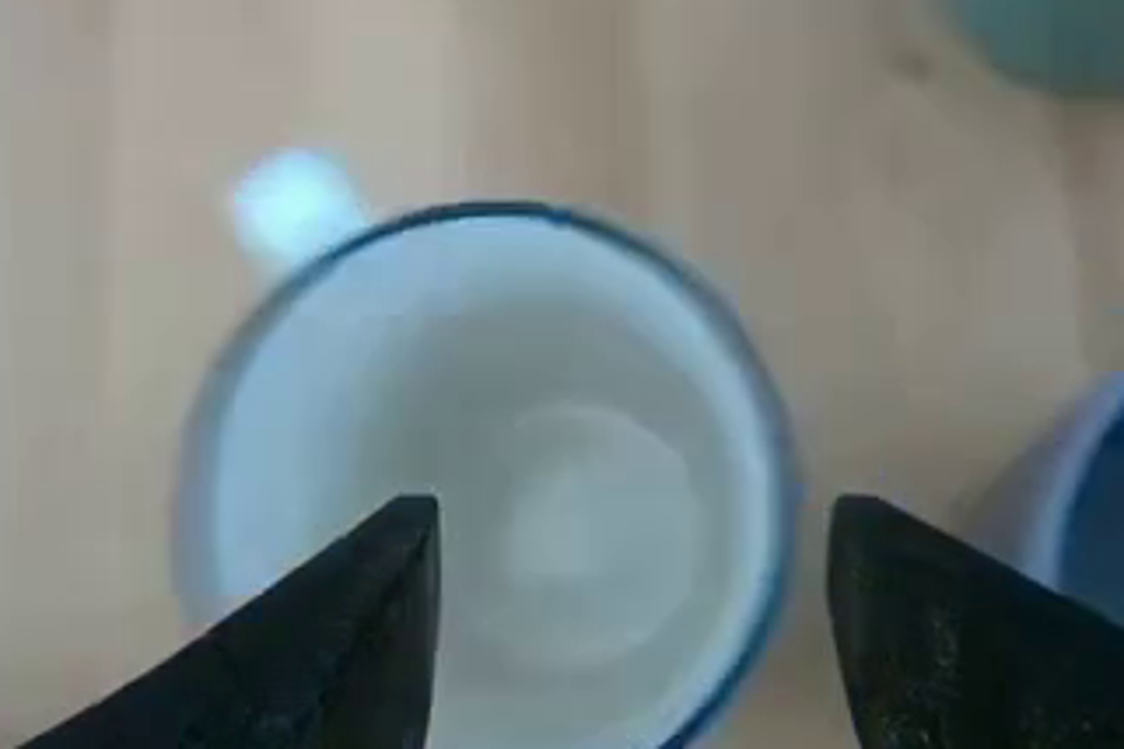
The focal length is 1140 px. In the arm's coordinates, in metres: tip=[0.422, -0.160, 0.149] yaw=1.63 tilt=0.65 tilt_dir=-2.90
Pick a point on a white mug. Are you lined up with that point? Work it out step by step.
White mug: at (488, 502)
Where the gripper would land if lowered vertically: (667, 616)
Offset right in the image ≈ -0.041 m
Offset up in the image ≈ 0.026 m
Image right, in the arm's axes = (cos(yaw), sin(yaw)) = (cos(1.63), sin(1.63)) = (-0.059, 0.998)
Image up, in the arm's axes = (-sin(yaw), cos(yaw)) = (-0.998, -0.059)
Move = offset right × image right + offset up × image up = -0.041 × (-0.059, 0.998) + 0.026 × (-0.998, -0.059) = (-0.024, -0.042) m
Target = tip + move = (0.422, -0.160) + (-0.024, -0.042) = (0.398, -0.202) m
Length of the move = √((-0.024)² + (-0.042)²) = 0.048 m
Lined up (within 0.02 m)? 0.048 ≥ 0.02, so no
